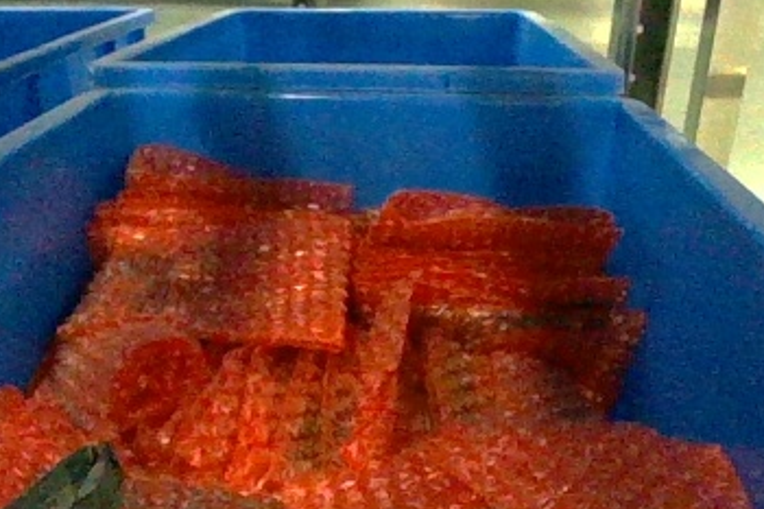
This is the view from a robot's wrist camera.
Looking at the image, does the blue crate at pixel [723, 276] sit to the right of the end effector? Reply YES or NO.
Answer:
YES
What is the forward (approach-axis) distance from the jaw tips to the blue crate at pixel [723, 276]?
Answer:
About 22.9 cm
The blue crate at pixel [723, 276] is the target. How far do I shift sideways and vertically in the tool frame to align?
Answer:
Right 12.4 cm / down 10.8 cm
